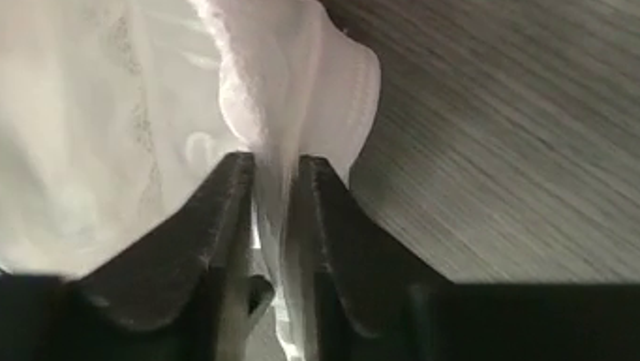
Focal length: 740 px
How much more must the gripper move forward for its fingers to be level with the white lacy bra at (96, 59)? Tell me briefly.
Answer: Around 1.7 inches forward.
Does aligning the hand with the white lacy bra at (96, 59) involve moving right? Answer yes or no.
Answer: No
